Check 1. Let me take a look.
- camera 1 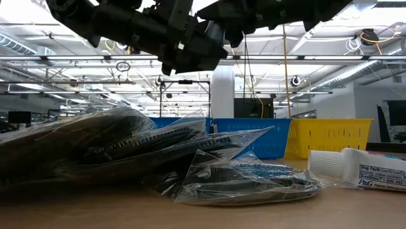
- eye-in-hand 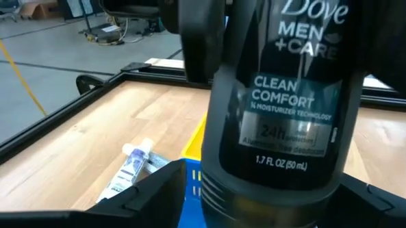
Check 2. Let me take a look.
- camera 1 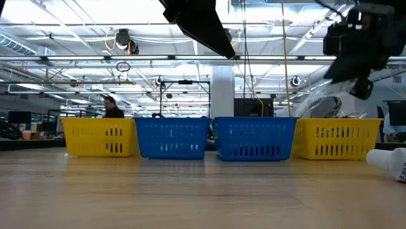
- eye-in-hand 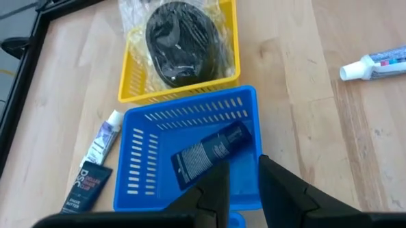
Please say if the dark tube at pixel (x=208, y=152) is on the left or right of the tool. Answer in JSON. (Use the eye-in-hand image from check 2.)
{"result": "left"}
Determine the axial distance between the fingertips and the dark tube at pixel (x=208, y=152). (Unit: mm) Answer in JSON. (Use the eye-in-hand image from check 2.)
{"result_mm": 122}
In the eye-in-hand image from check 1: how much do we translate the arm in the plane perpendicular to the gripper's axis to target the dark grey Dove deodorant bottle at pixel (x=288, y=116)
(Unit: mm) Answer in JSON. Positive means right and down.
{"right_mm": 9, "down_mm": -36}
